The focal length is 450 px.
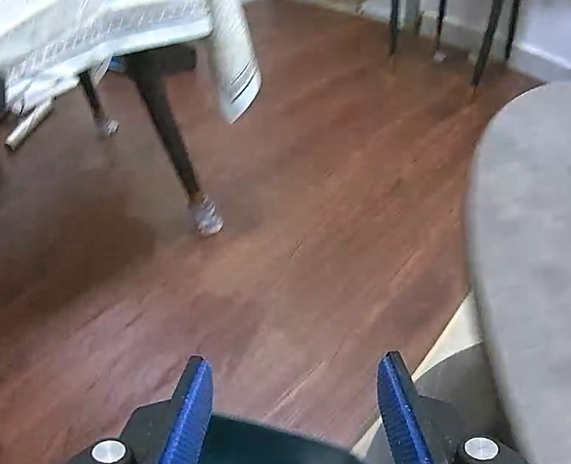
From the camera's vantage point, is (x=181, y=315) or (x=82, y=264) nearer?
(x=181, y=315)

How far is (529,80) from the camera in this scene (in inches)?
58.05

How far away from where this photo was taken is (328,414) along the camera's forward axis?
639mm

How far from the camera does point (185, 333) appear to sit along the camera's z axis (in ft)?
2.443

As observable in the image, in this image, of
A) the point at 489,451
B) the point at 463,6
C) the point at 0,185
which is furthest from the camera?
the point at 463,6

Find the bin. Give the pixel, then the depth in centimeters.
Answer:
[333, 461], 35.0 centimeters

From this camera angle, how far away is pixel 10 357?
0.695 meters

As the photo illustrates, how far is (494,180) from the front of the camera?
200 millimetres

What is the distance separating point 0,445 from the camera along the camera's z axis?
575 mm

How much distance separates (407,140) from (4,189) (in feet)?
3.589

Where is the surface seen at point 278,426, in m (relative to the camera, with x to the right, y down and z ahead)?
(-0.012, 0.286, 0.627)

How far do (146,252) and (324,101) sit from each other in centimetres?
71.9

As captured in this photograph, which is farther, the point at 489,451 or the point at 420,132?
the point at 420,132

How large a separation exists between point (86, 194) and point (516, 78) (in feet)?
4.932

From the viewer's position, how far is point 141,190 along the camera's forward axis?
3.352 ft

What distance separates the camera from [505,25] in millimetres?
1464

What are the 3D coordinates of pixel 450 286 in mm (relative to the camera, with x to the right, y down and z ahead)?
(309, 100, 806)

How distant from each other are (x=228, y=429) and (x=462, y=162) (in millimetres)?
941
